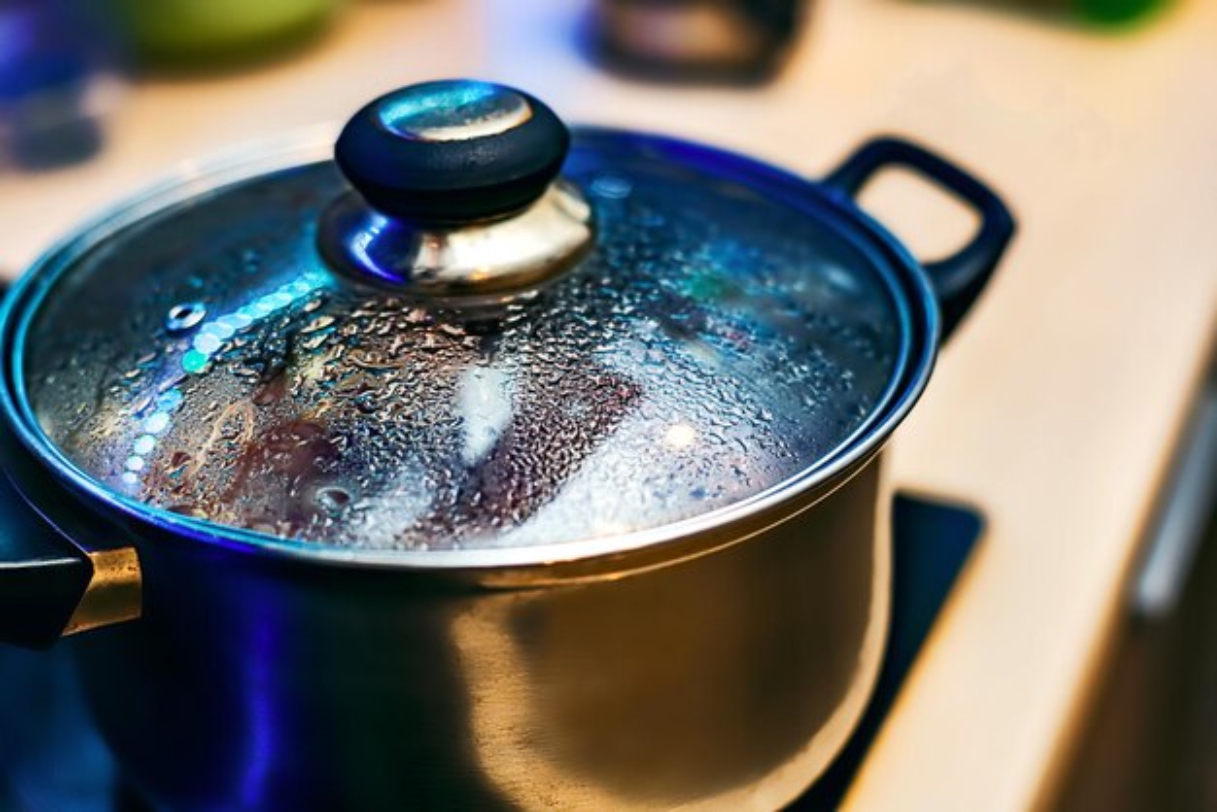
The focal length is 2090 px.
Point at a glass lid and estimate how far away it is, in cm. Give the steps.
Pixel: (469, 338)
Opposite edges: (26, 362), (897, 315)
Size in the image = sqrt((897 - 26)**2 + (362 - 315)**2) = 872 px
Physical size ~ 19.2 cm
Distance = focal length * physical size / size in the image = 2090 * 19.2 / 872 = 46.0 cm
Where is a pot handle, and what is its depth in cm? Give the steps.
Pixel: (969, 189)
Opposite edges: (875, 140), (988, 278)
Size in the image = sqrt((988 - 875)**2 + (278 - 140)**2) = 178 px
Physical size ~ 4.5 cm
Distance = focal length * physical size / size in the image = 2090 * 4.5 / 178 = 52.8 cm
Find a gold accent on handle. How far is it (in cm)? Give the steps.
Pixel: (109, 591)
Opposite edges: (65, 636), (135, 550)
Size in the image = sqrt((135 - 65)**2 + (636 - 550)**2) = 111 px
Physical size ~ 2.2 cm
Distance = focal length * physical size / size in the image = 2090 * 2.2 / 111 = 41.4 cm
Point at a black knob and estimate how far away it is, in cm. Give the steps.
Pixel: (452, 150)
Opposite edges: (335, 156), (568, 146)
Size in the image = sqrt((568 - 335)**2 + (156 - 146)**2) = 233 px
Physical size ~ 5.0 cm
Distance = focal length * physical size / size in the image = 2090 * 5.0 / 233 = 44.8 cm
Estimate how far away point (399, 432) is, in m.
0.438
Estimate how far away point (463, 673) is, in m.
0.414
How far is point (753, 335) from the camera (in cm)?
47.3
